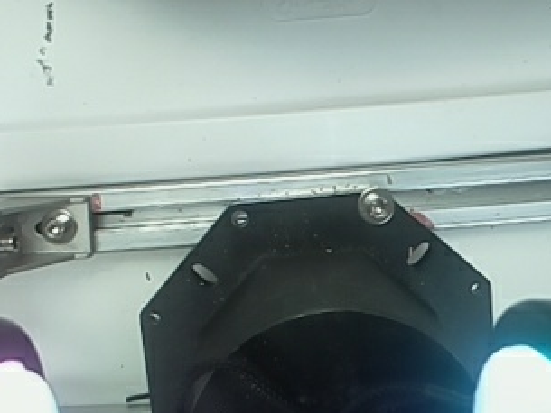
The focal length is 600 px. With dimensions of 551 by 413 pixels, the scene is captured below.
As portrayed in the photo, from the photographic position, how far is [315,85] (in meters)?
0.268

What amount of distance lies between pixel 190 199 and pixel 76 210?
0.051 meters

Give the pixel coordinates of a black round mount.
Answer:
[317,330]

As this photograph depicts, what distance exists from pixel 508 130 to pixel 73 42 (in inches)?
8.05

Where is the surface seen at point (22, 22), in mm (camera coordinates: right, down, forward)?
(-122, -88, 275)

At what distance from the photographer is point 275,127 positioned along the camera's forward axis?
271mm

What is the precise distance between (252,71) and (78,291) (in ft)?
0.436

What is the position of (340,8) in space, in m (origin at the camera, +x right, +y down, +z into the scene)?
(0.030, -0.089, 0.263)

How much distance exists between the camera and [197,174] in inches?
10.83

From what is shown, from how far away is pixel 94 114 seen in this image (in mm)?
276

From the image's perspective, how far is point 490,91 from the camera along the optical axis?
0.262 m

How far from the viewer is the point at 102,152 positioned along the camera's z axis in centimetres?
27.8

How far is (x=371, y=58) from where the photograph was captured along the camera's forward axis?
10.41 inches

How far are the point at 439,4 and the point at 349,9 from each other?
0.130ft

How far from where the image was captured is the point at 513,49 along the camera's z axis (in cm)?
25.9

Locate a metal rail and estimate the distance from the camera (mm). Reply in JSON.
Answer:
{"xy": [167, 235], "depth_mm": 274}
